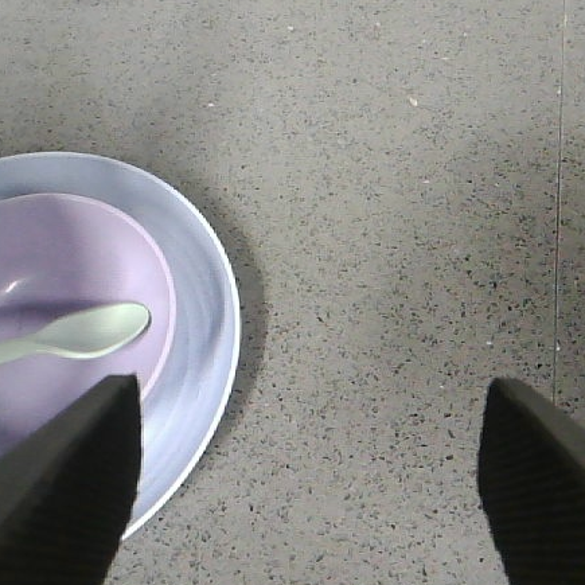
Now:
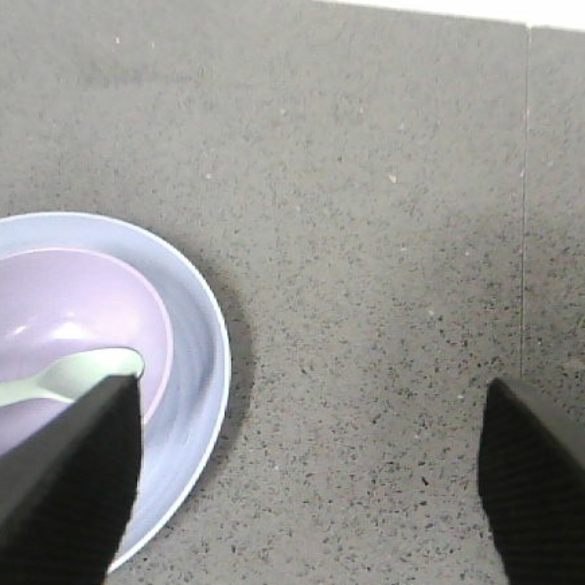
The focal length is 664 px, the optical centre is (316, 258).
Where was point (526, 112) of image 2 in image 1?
[563, 19]
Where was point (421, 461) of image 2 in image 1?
[447, 413]
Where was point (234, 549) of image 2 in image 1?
[252, 507]
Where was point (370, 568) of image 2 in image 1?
[394, 525]
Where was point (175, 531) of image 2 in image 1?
[190, 490]
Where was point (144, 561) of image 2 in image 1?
[160, 521]
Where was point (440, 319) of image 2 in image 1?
[467, 259]
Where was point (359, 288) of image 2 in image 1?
[378, 226]
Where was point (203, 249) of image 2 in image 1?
[208, 187]
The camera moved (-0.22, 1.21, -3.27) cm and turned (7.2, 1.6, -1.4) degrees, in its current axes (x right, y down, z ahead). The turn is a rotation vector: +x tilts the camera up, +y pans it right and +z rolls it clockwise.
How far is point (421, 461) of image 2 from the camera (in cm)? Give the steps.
Match in image 1: (447, 413)
Lens distortion: small
Without the rotation = (447, 413) rotated by (-7.2, -1.6, 1.4) degrees = (428, 506)
Disparity in y = 506 - 461 = 45 px
Pixels from centre = 506 - 258 = 248 px
Depth = (focal length × move down - pixels from centre × move ahead) / disparity = (664 × 1.21 - 248 × (-3.27)) / 45 = (803.44 - (-810.96)) / 45 = 1614.4 / 45 = 35.9 cm
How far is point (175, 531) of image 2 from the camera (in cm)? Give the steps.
Match in image 1: (190, 490)
Lens distortion: small
Without the rotation = (190, 490) rotated by (-7.2, -1.6, 1.4) degrees = (156, 587)
Disparity in y = 587 - 531 = 56 px
Pixels from centre = 587 - 258 = 329 px
Depth = (focal length × move down - pixels from centre × move ahead) / disparity = (664 × 1.21 - 329 × (-3.27)) / 56 = (803.44 - (-1075.83)) / 56 = 1879.27 / 56 = 33.6 cm
